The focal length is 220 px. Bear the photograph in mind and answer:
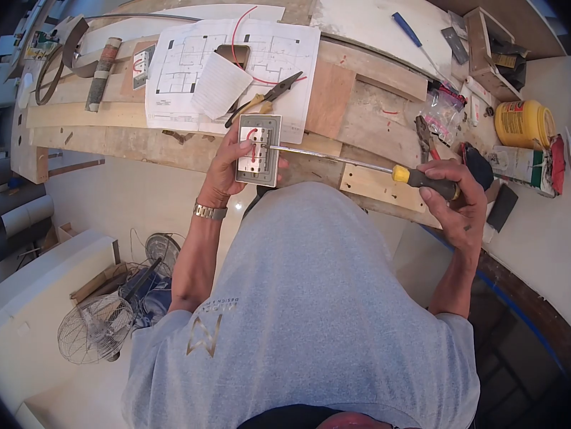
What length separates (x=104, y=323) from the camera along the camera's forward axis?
32.22 inches

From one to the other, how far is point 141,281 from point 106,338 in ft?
2.36

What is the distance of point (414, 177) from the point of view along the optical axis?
0.25 meters

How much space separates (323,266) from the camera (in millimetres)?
246

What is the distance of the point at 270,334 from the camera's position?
17.9cm

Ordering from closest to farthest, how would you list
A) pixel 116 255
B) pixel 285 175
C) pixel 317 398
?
pixel 317 398, pixel 285 175, pixel 116 255

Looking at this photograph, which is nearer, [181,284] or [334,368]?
[334,368]

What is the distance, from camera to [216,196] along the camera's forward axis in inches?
15.11

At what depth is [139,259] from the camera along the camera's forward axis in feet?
5.66

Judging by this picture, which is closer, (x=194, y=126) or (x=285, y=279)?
(x=285, y=279)

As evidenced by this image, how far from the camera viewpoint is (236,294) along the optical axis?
9.32 inches

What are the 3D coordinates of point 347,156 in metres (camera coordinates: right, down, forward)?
(0.151, -0.141, 0.509)

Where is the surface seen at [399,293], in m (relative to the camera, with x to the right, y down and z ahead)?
(0.139, 0.097, 0.230)

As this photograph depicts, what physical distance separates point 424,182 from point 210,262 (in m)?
0.40

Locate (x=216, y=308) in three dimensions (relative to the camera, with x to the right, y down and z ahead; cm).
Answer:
(-7.9, 10.7, 22.5)

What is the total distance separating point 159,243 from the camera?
168.7 centimetres

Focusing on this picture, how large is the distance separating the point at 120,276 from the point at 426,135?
261.2 centimetres

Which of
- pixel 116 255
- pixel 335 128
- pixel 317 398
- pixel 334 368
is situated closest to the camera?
pixel 317 398

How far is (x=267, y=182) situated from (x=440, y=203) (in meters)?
0.27

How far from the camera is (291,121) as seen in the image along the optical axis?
435mm

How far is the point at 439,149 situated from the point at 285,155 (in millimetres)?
396

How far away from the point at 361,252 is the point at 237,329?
0.18 meters

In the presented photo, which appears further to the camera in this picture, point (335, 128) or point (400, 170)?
point (335, 128)
